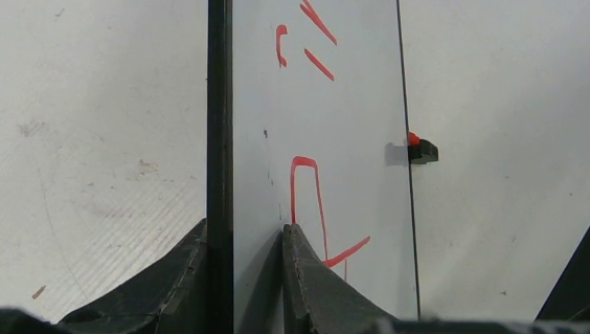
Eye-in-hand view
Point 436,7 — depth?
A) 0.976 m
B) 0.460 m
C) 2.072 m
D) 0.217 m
B)
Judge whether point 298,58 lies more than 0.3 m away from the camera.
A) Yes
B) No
B)
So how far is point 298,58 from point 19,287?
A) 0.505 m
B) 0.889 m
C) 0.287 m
C)
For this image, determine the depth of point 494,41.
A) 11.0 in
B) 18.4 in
B)
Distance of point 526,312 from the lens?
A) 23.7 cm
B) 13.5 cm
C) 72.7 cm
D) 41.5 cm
D)
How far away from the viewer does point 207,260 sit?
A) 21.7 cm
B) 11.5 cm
B)
